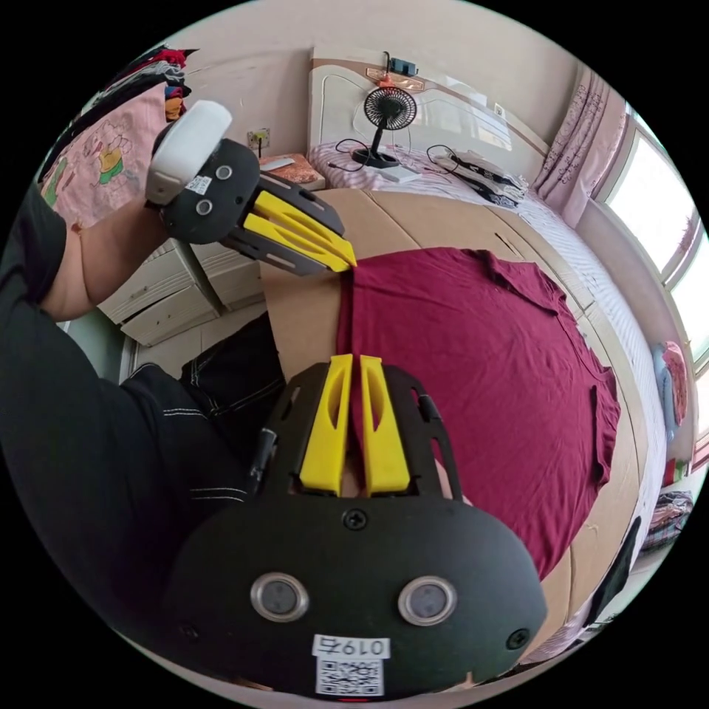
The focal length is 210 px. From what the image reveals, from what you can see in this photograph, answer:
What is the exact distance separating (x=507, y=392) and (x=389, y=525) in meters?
0.275

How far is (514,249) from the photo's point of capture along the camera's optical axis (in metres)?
0.456

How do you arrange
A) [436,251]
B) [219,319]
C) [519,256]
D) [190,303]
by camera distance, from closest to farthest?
[436,251]
[519,256]
[190,303]
[219,319]

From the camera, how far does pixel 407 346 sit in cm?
24.7

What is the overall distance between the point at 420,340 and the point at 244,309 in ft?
3.777

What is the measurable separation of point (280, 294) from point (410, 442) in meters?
0.266

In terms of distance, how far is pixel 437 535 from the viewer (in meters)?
0.039

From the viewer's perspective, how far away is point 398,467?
0.207ft

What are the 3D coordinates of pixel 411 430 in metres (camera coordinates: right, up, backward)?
(0.022, -0.028, -0.075)

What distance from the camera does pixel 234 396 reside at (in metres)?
0.256

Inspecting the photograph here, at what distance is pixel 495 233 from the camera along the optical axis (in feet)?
1.580

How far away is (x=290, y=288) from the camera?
0.278 metres

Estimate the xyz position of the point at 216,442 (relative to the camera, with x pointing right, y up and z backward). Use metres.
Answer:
(-0.177, -0.107, -0.216)

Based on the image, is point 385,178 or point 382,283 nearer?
point 382,283

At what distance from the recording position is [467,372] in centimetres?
24.0

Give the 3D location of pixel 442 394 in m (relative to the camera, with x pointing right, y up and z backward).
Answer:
(0.102, -0.042, -0.226)

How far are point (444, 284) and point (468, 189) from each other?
0.893 meters

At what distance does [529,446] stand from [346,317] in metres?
0.303

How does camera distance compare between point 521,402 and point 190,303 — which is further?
point 190,303

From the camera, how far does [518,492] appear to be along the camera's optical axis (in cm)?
17.9

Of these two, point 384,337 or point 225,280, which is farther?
point 225,280

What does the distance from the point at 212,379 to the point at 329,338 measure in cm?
18.5

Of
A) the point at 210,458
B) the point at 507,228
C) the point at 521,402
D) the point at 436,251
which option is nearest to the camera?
the point at 210,458
